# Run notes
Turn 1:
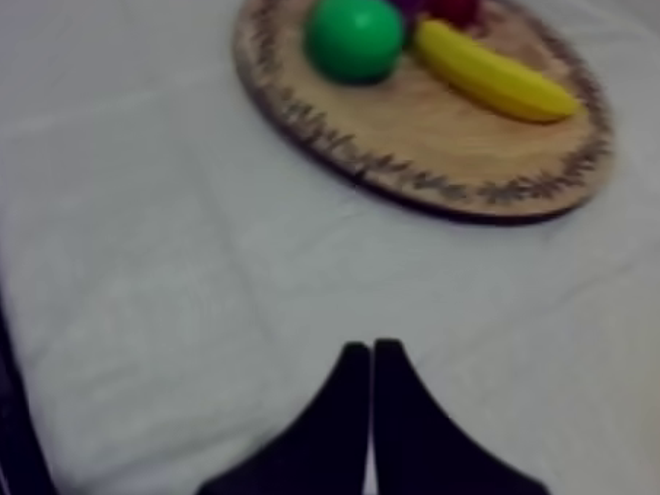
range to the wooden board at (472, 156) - 15 inches.
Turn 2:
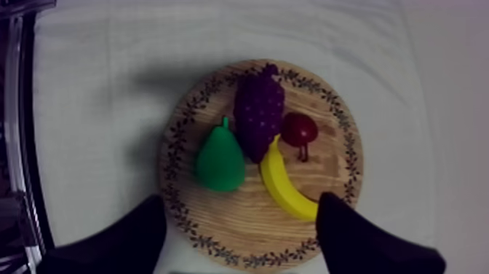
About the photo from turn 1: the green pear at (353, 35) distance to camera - 14 inches.
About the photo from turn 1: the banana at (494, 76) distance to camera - 15 inches.
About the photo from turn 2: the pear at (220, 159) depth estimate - 13 inches.
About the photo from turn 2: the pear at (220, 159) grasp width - 2 inches.
